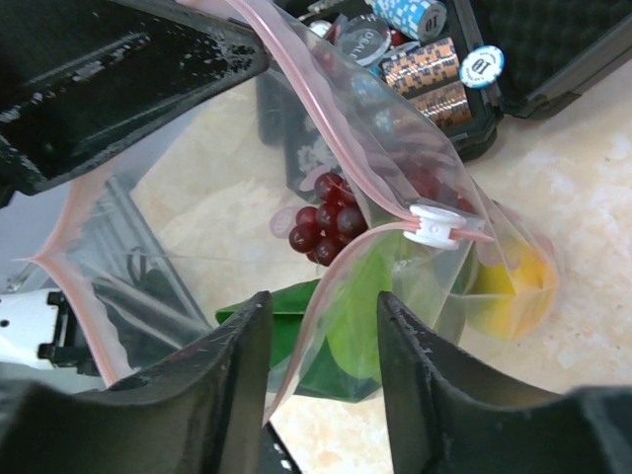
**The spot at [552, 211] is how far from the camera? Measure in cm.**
37 cm.

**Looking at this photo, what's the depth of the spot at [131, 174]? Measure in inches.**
26 in.

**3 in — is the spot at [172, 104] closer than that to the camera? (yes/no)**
No.

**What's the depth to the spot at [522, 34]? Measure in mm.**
362 mm.

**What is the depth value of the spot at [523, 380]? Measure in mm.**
339 mm.

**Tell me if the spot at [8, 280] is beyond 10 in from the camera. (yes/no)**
Yes.

